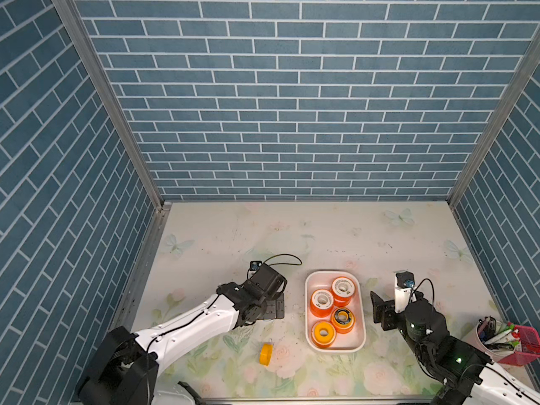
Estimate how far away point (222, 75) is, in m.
0.891
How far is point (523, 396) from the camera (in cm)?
50.3
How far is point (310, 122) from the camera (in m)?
1.006
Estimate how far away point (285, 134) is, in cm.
104.2
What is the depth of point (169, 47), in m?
0.829
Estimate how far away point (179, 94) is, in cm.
93.2
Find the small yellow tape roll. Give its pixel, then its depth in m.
(265, 356), 0.810 m
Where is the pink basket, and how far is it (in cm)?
(530, 345), 80.1 cm
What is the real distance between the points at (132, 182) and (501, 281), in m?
1.286
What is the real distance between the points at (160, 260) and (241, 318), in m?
0.593
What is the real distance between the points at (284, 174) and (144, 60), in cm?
55.7
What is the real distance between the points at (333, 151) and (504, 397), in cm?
82.8
